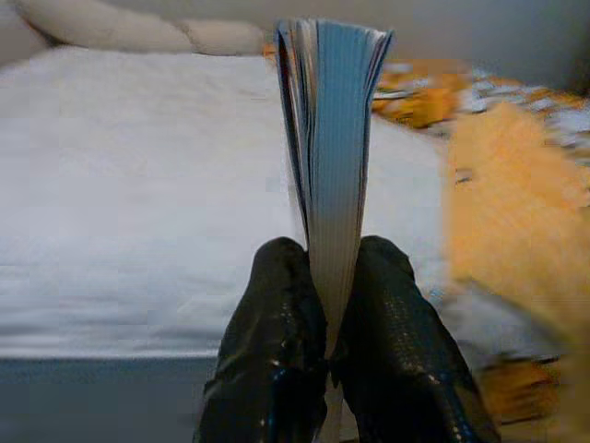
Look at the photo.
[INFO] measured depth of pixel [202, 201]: 529 mm
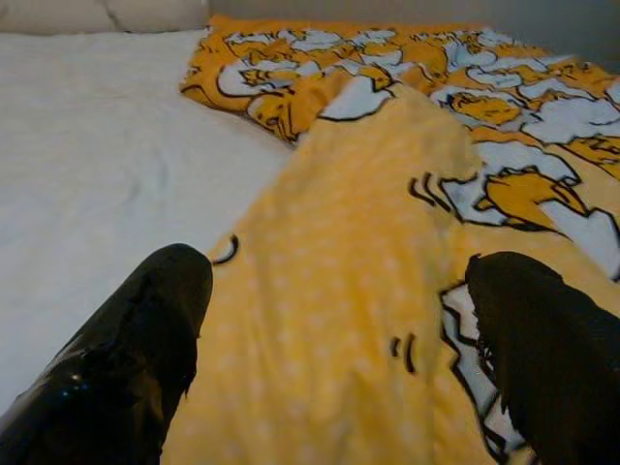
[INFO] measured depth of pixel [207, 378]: 278 mm
